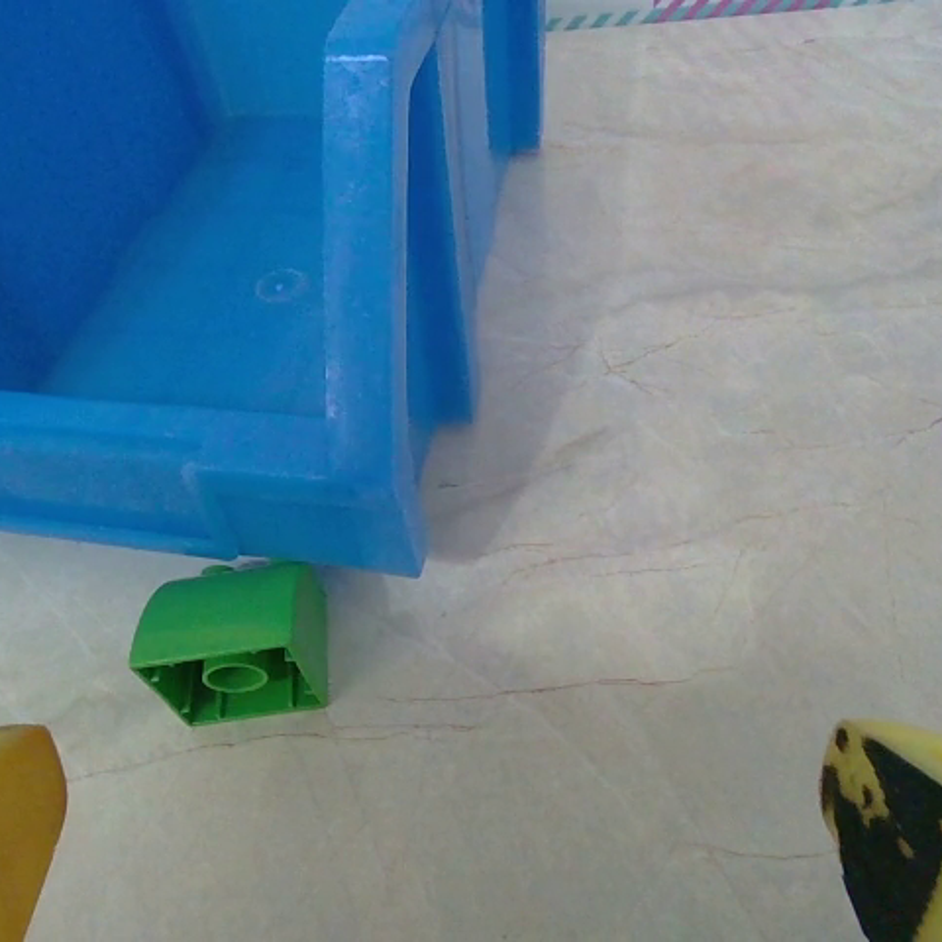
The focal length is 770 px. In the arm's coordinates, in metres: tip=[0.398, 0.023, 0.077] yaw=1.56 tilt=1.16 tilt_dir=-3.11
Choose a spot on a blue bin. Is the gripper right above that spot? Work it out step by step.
Blue bin: pixel (148, 254)
Spot straight below the gripper: (476, 887)
Error right in the picture ≈ -0.108 m
Error up in the picture ≈ 0.203 m
Picture right, in the arm's axes = (cos(yaw), sin(yaw)) = (cos(1.56), sin(1.56)) = (0.011, 1.000)
Picture up, in the arm's axes = (-sin(yaw), cos(yaw)) = (-1.000, 0.011)
Move = error right × picture right + error up × picture up = -0.108 × (0.011, 1.000) + 0.203 × (-1.000, 0.011) = (-0.204, -0.106) m
Target = tip + move = (0.398, 0.023) + (-0.204, -0.106) = (0.194, -0.083) m
Distance to move = √((-0.204)² + (-0.106)²) = 0.230 m
Lined up (within 0.02 m)? 0.230 ≥ 0.02, so no
